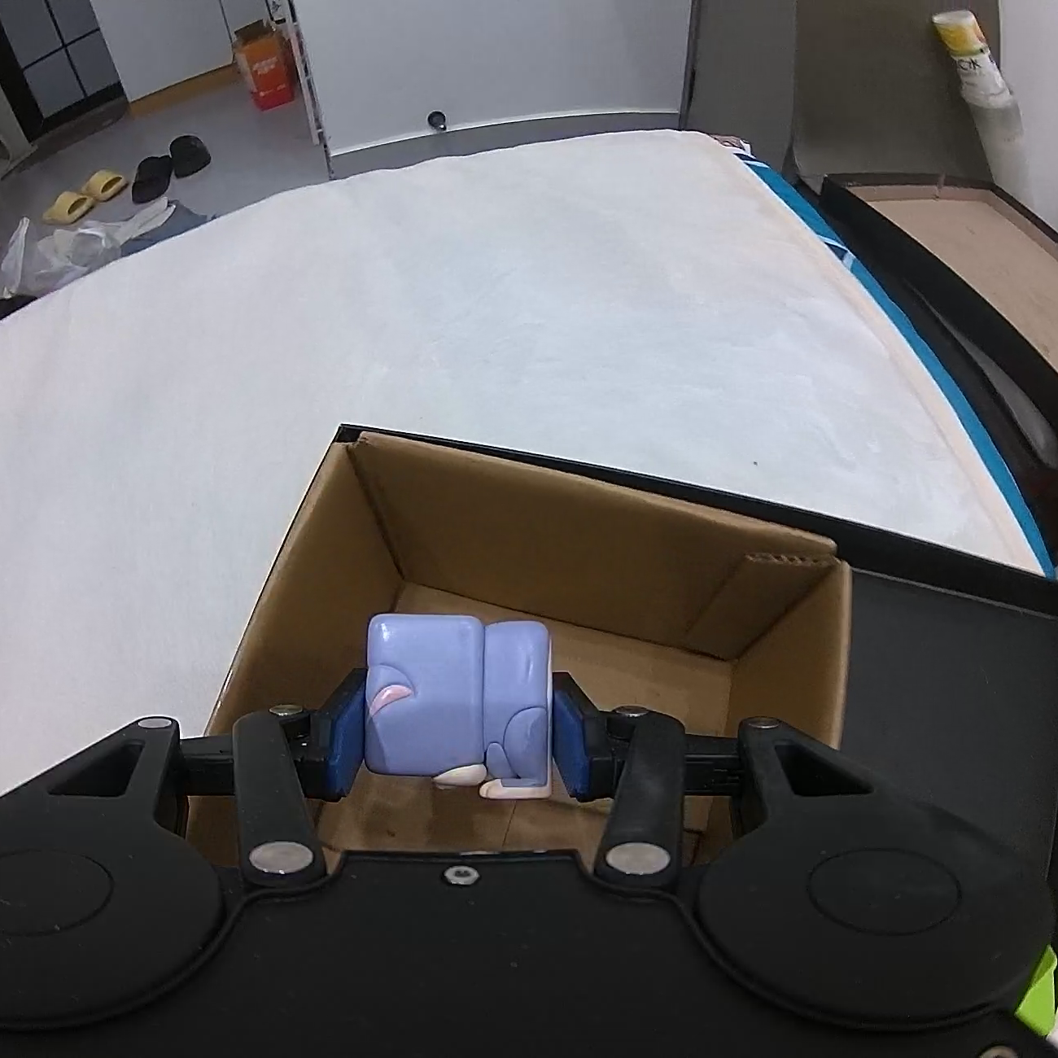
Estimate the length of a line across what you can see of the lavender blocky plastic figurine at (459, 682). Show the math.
Real span ≈ 3.6 cm
Endpoints: (456, 785), (461, 616)
Apparent span = √((461 - 456)² + (785 - 616)²) = 169 px
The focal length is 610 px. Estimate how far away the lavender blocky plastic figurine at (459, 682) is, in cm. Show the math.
Distance = focal length · real span / apparent span = 610 · 3.6 / 169 = 13.0 cm
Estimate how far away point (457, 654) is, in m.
0.126
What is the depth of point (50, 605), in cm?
28.6
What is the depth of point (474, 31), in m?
0.990
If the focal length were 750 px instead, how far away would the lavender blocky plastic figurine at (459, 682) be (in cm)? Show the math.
Distance = focal length · real span / apparent span = 750 · 3.6 / 169 = 16.0 cm
